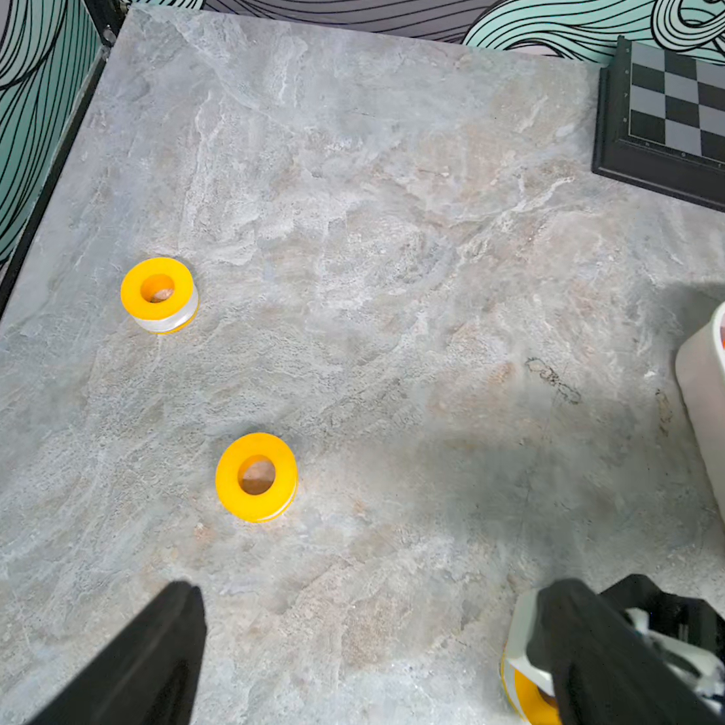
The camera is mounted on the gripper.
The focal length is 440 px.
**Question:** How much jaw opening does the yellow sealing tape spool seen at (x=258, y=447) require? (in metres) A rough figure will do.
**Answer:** 0.06 m

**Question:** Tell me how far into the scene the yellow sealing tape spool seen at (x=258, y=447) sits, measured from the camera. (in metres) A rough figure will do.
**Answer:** 0.34 m

